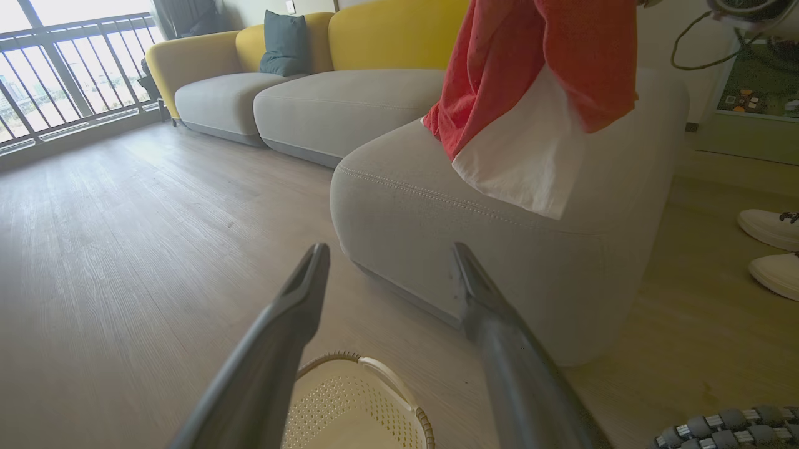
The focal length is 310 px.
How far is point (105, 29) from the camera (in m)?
2.510
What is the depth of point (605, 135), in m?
0.523
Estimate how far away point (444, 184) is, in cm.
48.9
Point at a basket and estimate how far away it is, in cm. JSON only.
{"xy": [353, 410], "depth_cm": 52.1}
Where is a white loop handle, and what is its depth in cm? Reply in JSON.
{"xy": [367, 362], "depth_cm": 43.9}
